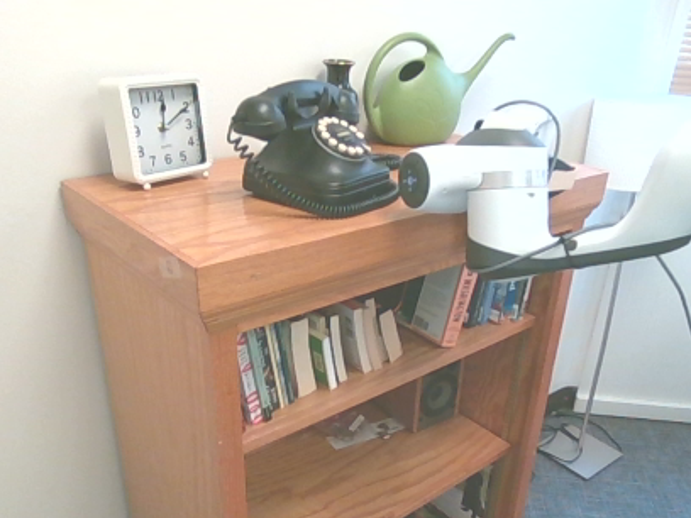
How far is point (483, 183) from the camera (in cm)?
79.2
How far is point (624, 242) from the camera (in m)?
0.725
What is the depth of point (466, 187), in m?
0.806
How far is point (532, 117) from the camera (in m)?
0.901
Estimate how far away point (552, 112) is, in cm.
92.4
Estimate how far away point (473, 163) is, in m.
0.791
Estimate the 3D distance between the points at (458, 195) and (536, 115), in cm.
17.5
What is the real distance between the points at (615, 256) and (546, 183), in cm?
12.6
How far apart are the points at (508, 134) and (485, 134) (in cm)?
3.0
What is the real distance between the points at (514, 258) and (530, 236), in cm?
3.2
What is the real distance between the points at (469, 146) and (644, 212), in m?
0.217
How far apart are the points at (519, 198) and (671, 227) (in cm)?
16.9
